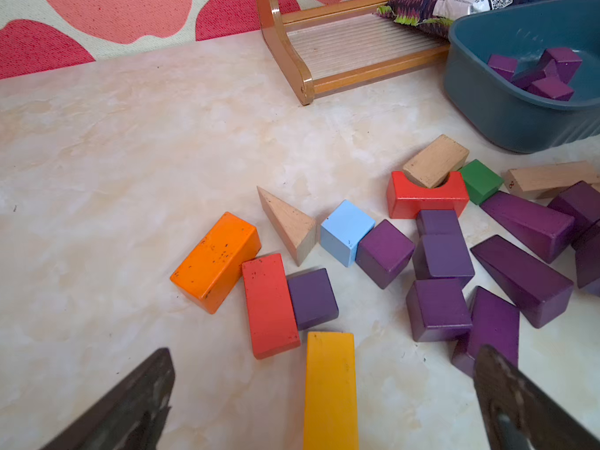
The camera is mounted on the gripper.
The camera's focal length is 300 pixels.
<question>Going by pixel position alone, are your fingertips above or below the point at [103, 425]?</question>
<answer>Above.</answer>
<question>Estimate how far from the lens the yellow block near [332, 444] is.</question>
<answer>152 mm.</answer>
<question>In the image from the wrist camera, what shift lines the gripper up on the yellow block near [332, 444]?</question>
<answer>Right: 6 mm, down: 90 mm.</answer>
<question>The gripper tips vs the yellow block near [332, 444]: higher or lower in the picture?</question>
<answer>Higher.</answer>
